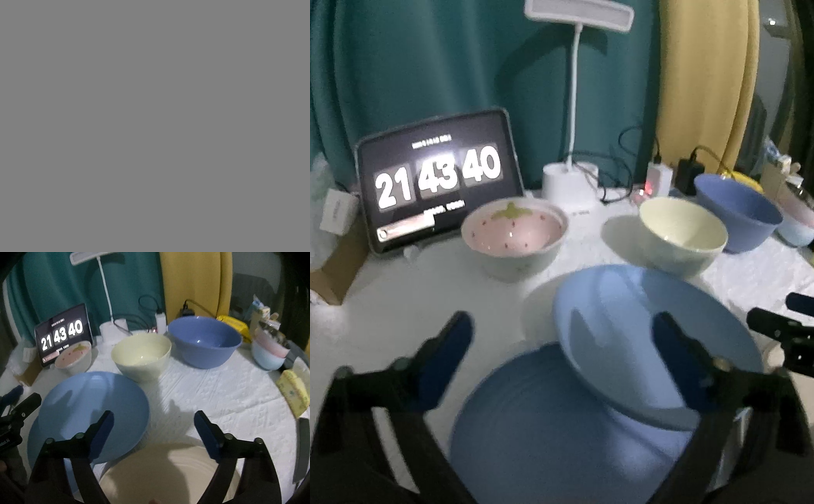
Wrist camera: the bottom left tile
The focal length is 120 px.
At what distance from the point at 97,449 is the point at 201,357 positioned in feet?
0.68

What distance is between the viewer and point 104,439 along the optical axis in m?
0.08

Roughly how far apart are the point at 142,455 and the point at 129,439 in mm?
32

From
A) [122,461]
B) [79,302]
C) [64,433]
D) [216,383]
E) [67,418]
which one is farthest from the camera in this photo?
[79,302]

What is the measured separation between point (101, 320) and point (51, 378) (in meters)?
0.28

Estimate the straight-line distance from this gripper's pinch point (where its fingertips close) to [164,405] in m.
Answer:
0.08

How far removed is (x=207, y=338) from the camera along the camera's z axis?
0.941ft

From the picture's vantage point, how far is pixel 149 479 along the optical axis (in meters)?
0.12

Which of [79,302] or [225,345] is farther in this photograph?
[79,302]

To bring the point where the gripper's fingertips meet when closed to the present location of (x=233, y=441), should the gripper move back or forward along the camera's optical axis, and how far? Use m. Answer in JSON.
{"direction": "back", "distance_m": 0.068}

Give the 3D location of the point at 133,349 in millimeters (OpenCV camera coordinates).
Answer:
(-46, -69, 273)

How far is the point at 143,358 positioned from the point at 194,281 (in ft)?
0.93

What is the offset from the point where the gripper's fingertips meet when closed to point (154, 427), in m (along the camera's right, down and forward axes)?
(0.001, 0.041, 0.049)

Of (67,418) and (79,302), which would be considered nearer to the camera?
(67,418)

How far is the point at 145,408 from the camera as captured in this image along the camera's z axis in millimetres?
181

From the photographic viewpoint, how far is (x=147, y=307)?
1.174 ft

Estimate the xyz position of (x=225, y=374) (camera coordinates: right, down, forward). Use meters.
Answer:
(0.165, -0.011, 0.237)

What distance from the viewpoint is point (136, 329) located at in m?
0.42

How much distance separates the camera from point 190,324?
27.8cm

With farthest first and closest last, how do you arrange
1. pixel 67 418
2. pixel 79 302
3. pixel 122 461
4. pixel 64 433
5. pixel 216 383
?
pixel 79 302 → pixel 216 383 → pixel 67 418 → pixel 64 433 → pixel 122 461

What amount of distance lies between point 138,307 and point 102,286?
0.480 ft

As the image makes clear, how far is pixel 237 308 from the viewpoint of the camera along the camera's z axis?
49.9 cm

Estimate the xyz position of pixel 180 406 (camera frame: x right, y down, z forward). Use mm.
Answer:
(47, 49, 199)

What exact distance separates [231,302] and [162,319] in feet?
1.75

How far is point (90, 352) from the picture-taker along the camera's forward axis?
0.900ft

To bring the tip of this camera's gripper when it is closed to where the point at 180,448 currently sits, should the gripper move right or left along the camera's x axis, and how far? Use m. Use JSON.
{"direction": "right", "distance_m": 0.033}

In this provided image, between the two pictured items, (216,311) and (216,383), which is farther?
(216,311)
